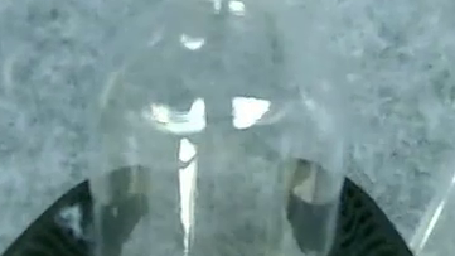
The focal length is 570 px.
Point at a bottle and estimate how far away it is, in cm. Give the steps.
Pixel: (216, 188)
Opposite edges: (97, 136), (340, 136)
Size in the image = 340 − 97 = 243 px
Real size ≈ 5.0 cm
Depth = focal length × real size / size in the image = 570 × 5.0 / 243 = 11.7 cm
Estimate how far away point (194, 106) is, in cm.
10.9
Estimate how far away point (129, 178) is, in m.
0.114
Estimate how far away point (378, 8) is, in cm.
10.6
